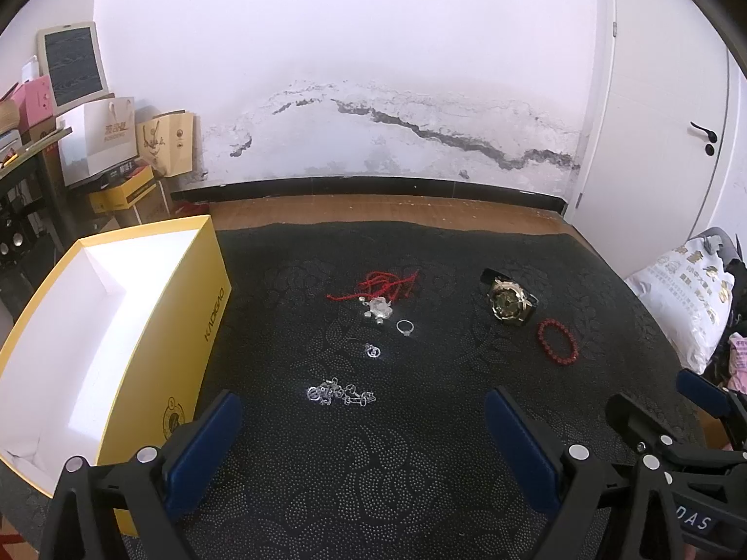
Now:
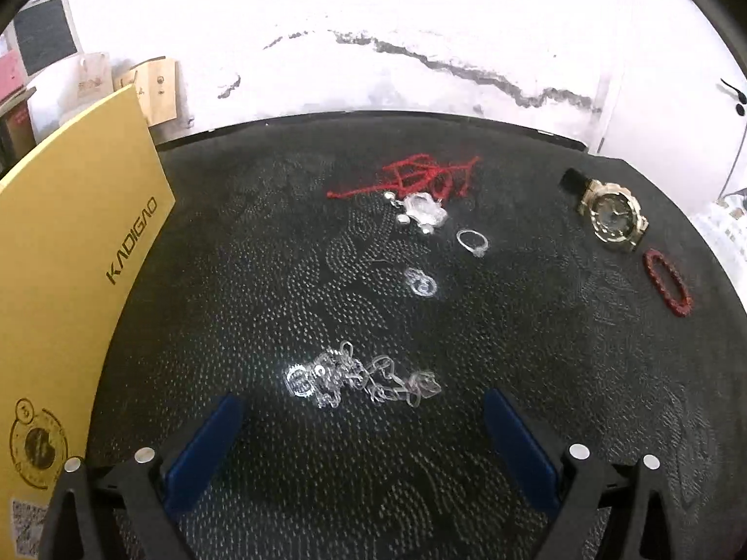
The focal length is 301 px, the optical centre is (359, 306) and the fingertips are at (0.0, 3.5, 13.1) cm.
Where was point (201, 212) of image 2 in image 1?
[251, 298]
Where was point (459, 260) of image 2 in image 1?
[395, 338]
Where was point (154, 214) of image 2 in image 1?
[222, 298]
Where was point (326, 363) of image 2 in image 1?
[325, 386]
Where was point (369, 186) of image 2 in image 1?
[351, 293]
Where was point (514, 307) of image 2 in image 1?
[421, 365]
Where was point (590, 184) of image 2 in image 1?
[494, 282]
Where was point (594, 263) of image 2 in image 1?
[488, 335]
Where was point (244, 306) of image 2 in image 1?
[285, 359]
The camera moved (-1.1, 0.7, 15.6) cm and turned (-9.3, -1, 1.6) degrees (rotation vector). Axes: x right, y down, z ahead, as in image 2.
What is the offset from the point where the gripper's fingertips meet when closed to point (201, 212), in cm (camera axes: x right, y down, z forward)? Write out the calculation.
Match in image 1: (251, 298)
Lens distortion: too large to triangulate
Depth: about 19.1 cm
Right of the camera: about -11.7 cm
Down from the camera: about -7.0 cm
Offset = (right, down, depth) - fingertips = (-11.7, -7.0, 19.1) - (0.0, 3.5, 13.1) = (-11.7, -10.5, 6.0) cm
Between the fingers? no
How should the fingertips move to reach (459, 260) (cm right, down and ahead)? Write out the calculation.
Match in image 1: (395, 338)
Lens distortion: small
Corrected for the turn = (395, 338) rotated by (9.3, 1, -1.6) degrees = (400, 288)
Parallax in x = 400 - 459 = -59 px
Pixels from centre = 400 - 359 = 41 px
Depth = (focal length * move right - pixels from centre * move ahead) / parallax = (301 * (-1.1) - 41 * 15.6) / (-59) = (-331.1 - 639.6) / (-59) = -970.7 / (-59) = 16.5 cm
Right of the camera: about 5.8 cm
Down from the camera: about -2.6 cm
Offset = (right, down, depth) - fingertips = (5.8, -2.6, 16.5) - (0.0, 3.5, 13.1) = (5.8, -6.1, 3.4) cm
Between the fingers? no
